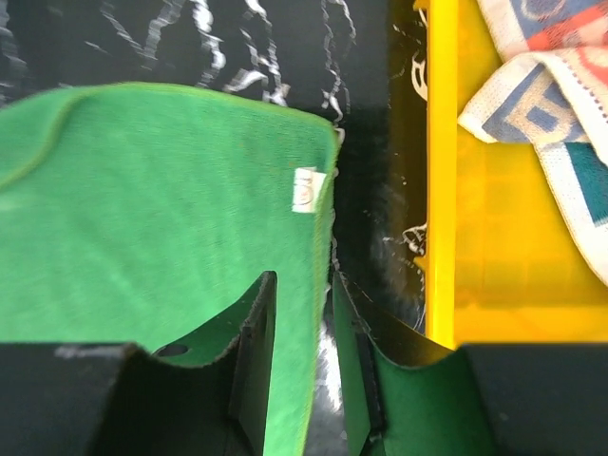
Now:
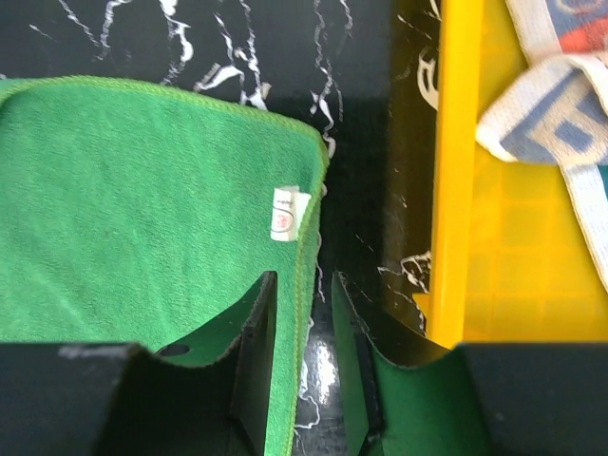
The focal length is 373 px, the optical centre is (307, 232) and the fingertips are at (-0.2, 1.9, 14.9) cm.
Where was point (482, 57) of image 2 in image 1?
[462, 56]
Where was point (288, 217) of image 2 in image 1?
[308, 191]
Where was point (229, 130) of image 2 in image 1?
[254, 123]
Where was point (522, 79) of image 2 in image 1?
[497, 73]
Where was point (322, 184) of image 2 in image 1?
[334, 167]
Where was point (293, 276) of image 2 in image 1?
[311, 247]
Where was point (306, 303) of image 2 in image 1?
[323, 269]
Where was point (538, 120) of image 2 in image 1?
[512, 106]
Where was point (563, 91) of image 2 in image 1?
[531, 82]
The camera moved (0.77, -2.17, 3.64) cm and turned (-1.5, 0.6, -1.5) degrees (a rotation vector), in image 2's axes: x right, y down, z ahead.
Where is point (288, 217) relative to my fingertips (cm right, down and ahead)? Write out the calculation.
Same point in image 1: (308, 191)
Lens distortion: small
Corrected for the turn = (308, 191) rotated by (1.5, -0.6, 1.5) degrees = (305, 181)
Parallax in y = 181 - 217 = -36 px
Pixels from centre = 181 - 232 = -51 px
Depth = (focal length * move down - pixels from centre * move ahead) / parallax = (373 * (-2.17) - (-51) * 3.64) / (-36) = (-809.41 - (-185.64)) / (-36) = -623.77 / (-36) = 17.3 cm
Right of the camera = (x - centre x) * depth / focal length = (288 - 307) * 17.3 / 373 = -0.9 cm
Down from the camera = (y - centre y) * depth / focal length = (217 - 232) * 17.3 / 373 = -0.7 cm
From the fingertips = (right, down, depth) - fingertips = (-0.9, -0.7, 17.3) - (-0.2, 1.9, 14.9) = (-0.7, -2.6, 2.4) cm
Would the fingertips close on that exact spot? no
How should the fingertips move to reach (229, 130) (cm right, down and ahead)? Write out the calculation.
Same point in image 1: (254, 123)
Lens distortion: small
Corrected for the turn = (254, 123) rotated by (1.5, -0.6, 1.5) degrees = (253, 111)
Parallax in x = 253 - 229 = 24 px
Pixels from centre = 253 - 307 = -54 px
Depth = (focal length * move right - pixels from centre * move ahead) / parallax = (373 * 0.77 - (-54) * 3.64) / 24 = (287.21 - (-196.56)) / 24 = 483.77 / 24 = 20.2 cm
Right of the camera = (x - centre x) * depth / focal length = (229 - 307) * 20.2 / 373 = -4.2 cm
Down from the camera = (y - centre y) * depth / focal length = (130 - 232) * 20.2 / 373 = -5.5 cm
From the fingertips = (right, down, depth) - fingertips = (-4.2, -5.5, 20.2) - (-0.2, 1.9, 14.9) = (-4.0, -7.4, 5.3) cm
Would the fingertips close on that exact spot? no
